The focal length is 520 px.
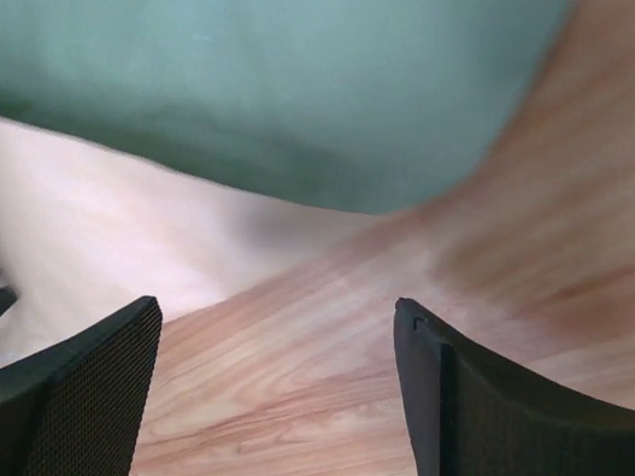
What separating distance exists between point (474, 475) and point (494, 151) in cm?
8.9

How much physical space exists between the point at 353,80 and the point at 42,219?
182 mm

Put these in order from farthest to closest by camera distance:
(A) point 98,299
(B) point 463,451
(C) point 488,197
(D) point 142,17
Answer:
1. (A) point 98,299
2. (D) point 142,17
3. (C) point 488,197
4. (B) point 463,451

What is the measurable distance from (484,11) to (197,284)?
0.147 m

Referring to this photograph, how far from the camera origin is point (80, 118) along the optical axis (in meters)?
0.217

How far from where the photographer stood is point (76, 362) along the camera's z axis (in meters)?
0.093

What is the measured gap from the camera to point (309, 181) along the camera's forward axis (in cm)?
17.4

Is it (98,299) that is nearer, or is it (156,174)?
(156,174)

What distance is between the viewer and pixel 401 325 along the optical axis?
140 millimetres

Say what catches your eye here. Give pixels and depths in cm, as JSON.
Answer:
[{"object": "paper", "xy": [274, 56], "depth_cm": 16.5}]

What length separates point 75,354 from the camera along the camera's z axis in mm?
97

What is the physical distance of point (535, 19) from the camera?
0.423 ft

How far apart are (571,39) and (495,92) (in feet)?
0.068

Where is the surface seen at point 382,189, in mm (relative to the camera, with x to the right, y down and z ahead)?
(20, -15, 163)

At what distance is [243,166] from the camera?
18.5 cm

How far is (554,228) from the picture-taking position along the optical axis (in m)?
0.143

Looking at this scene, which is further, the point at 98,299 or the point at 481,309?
the point at 98,299

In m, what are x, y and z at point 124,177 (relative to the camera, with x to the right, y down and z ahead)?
(-0.082, -0.025, 0.216)
